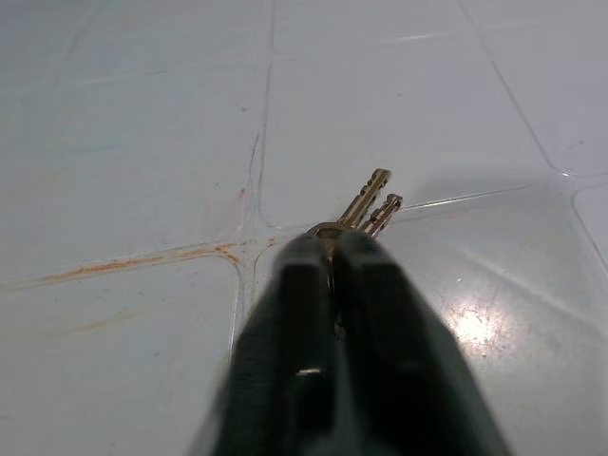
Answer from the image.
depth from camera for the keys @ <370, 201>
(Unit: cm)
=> 13.2 centimetres
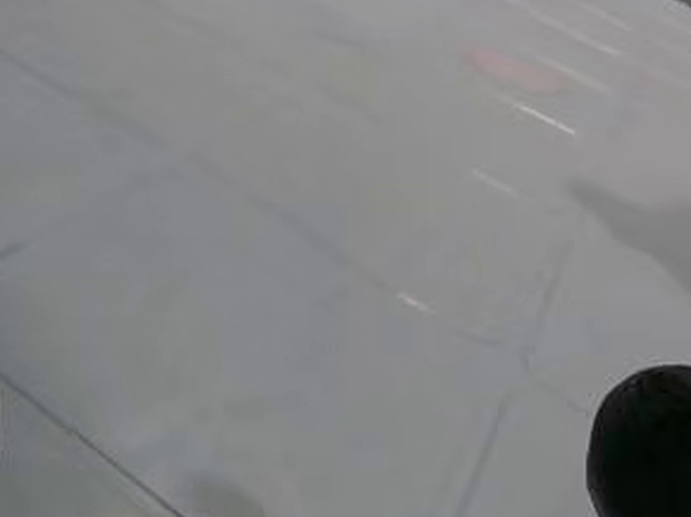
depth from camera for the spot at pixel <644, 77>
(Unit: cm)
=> 59.6 centimetres
